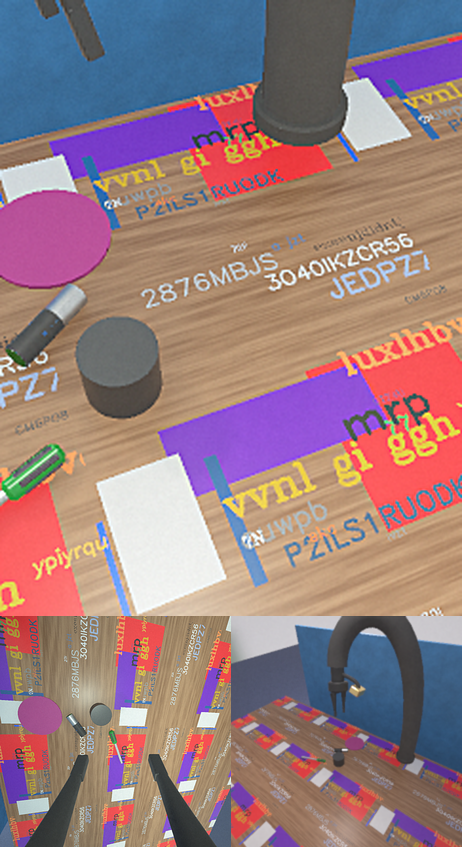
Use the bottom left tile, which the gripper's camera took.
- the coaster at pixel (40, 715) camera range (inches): 13
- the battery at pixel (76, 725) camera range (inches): 14
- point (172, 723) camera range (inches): 18
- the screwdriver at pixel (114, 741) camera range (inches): 16
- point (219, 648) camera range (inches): 16
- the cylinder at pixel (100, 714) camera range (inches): 13
